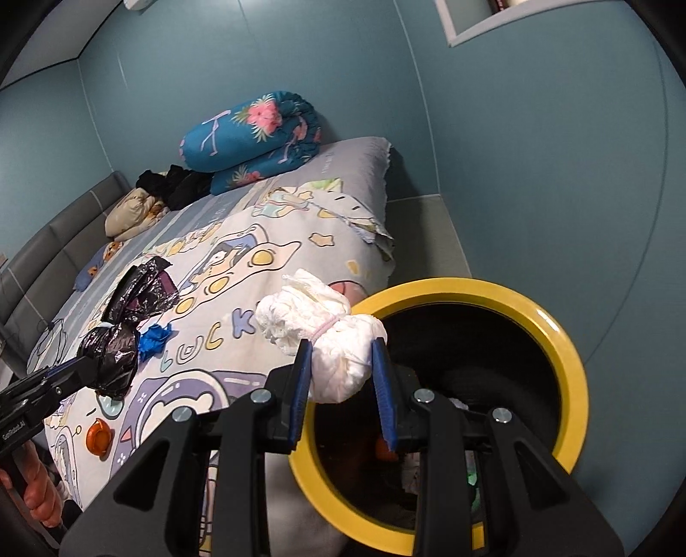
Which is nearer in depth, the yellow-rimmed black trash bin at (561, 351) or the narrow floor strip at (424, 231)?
The yellow-rimmed black trash bin.
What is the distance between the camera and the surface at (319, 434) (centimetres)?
21.0 centimetres.
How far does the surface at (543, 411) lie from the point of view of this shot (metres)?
It's roughly 0.173 metres from the lens.
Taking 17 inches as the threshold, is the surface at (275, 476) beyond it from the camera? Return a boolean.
False
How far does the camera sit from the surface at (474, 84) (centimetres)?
About 44.6 centimetres.
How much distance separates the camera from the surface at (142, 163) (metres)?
Somewhere near 1.642 metres.
